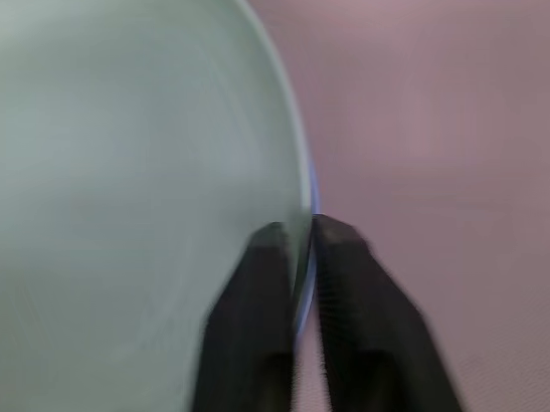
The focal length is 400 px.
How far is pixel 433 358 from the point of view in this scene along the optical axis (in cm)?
6.4

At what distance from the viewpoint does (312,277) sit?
0.089m

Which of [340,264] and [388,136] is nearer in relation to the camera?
[340,264]

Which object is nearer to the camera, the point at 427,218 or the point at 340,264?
the point at 340,264

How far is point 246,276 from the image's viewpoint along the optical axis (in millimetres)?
74

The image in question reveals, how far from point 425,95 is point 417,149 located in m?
0.019

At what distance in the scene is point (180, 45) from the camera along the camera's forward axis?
126 millimetres

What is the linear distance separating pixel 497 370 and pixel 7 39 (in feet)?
0.650

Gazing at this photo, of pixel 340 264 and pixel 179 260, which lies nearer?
pixel 340 264

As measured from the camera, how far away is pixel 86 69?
13.4cm

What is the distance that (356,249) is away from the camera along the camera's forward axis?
0.260ft

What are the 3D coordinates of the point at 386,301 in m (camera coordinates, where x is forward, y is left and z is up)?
(0.069, -0.019, -0.017)

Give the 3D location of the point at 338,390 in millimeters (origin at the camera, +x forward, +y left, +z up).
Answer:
(70, -11, -33)

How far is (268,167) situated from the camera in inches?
4.46

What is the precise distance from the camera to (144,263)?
0.120m

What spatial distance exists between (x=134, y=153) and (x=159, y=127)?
12 mm

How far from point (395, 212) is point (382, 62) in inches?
2.03

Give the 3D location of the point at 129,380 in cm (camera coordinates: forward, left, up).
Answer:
(11.5, 4.3, -5.2)

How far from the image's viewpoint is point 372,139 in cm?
12.7

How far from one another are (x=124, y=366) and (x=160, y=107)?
0.266 ft

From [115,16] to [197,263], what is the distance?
0.298ft
